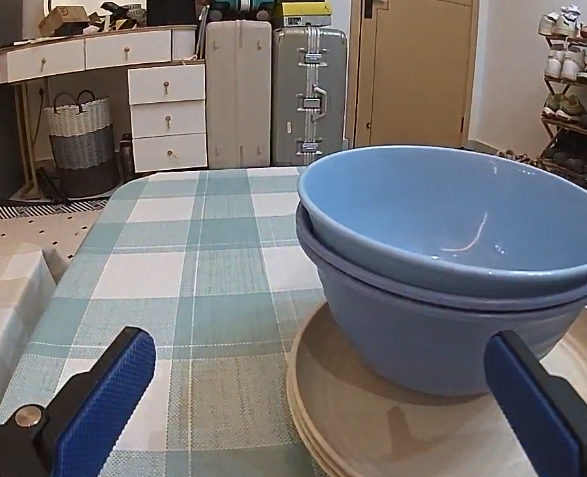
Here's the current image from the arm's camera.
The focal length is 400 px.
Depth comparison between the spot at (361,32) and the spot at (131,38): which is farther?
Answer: the spot at (361,32)
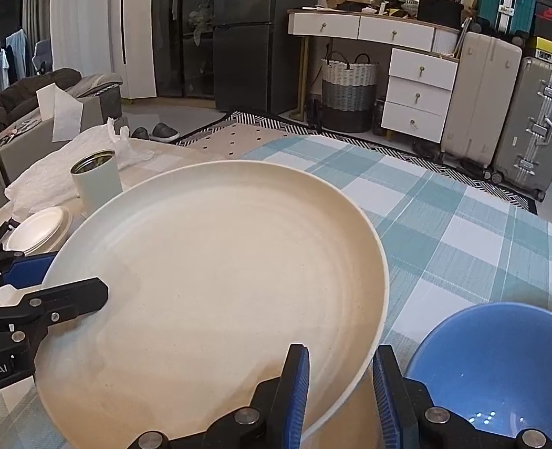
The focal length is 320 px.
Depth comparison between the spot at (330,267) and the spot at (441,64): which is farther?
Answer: the spot at (441,64)
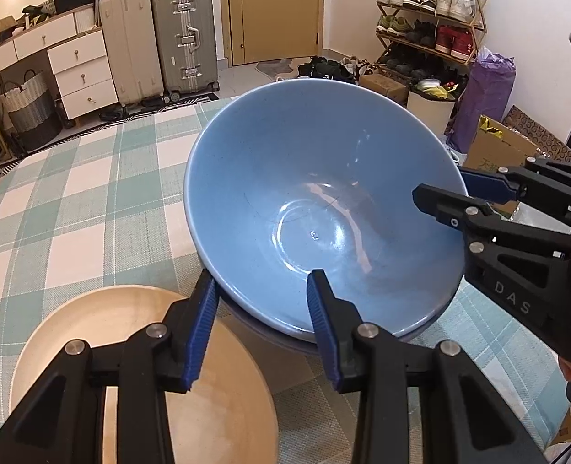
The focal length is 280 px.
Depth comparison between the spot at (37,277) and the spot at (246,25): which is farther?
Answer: the spot at (246,25)
